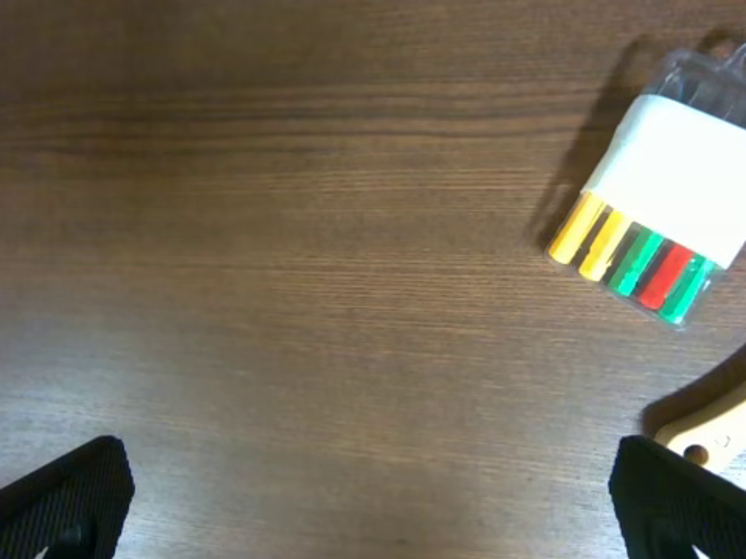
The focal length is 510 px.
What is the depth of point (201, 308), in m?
0.31
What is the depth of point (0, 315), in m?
0.35
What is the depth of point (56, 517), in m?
0.07
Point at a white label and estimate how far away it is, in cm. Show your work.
Location: (690, 173)
Edges: (661, 233), (720, 120)
Apparent size = √((720 − 661)² + (233 − 120)²) = 127 px
Real size ≈ 5.3 cm
Depth = focal length × real size / apparent size = 510 × 5.3 / 127 = 21.3 cm
